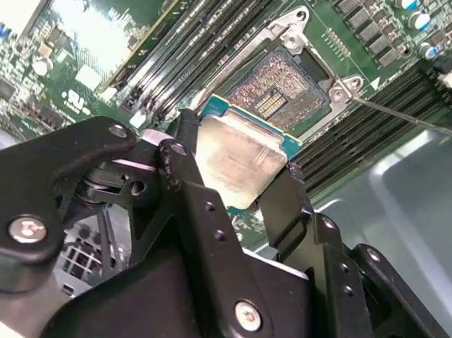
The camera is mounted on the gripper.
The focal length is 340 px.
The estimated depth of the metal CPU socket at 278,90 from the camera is 20.7 centimeters.
